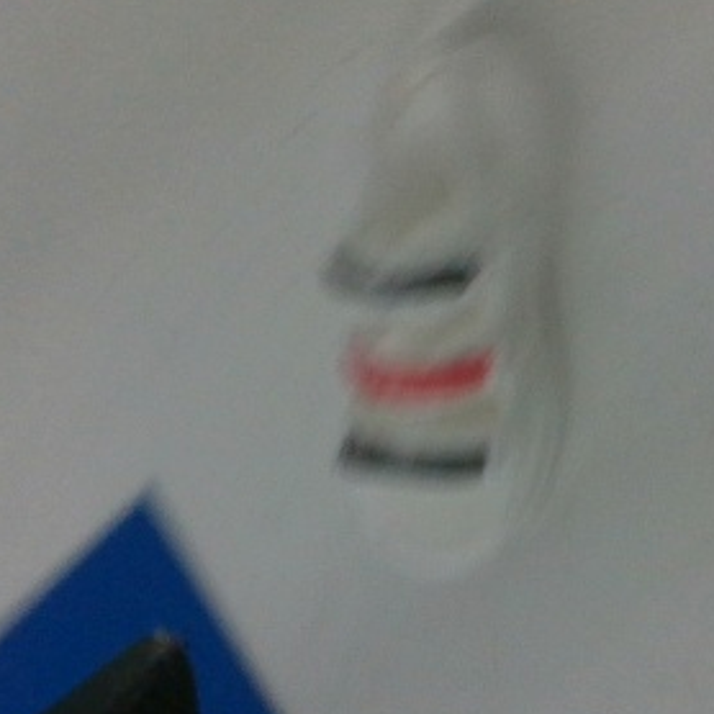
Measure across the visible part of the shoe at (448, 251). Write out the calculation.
True size ≈ 15.3 cm
Endpoints: (445, 576), (451, 21)
Apparent size = √((451 − 445)² + (576 − 21)²) = 555 px
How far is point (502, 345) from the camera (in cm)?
27.6
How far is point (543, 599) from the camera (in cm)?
30.4
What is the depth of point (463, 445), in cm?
27.6
